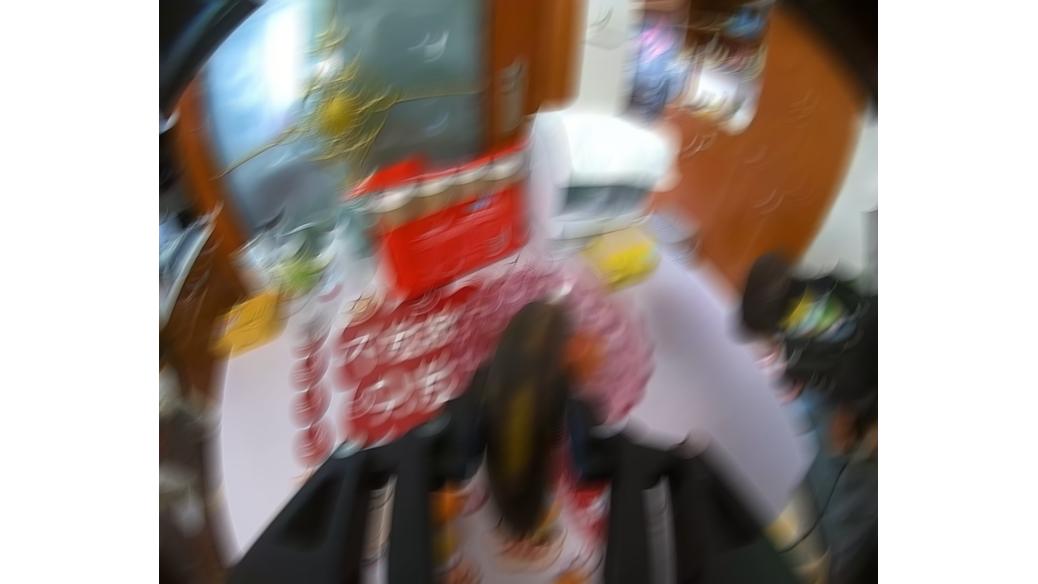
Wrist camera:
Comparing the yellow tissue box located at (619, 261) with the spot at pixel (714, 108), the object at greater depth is the spot at pixel (714, 108).
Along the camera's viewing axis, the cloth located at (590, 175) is 39.1 centimetres out.
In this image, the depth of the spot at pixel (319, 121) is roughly 32.1 centimetres.
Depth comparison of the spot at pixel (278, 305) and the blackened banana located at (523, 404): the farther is the spot at pixel (278, 305).
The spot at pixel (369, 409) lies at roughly 33.9 centimetres from the camera.
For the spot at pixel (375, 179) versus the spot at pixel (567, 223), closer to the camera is the spot at pixel (375, 179).
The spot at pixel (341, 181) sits 43.7 centimetres from the camera.
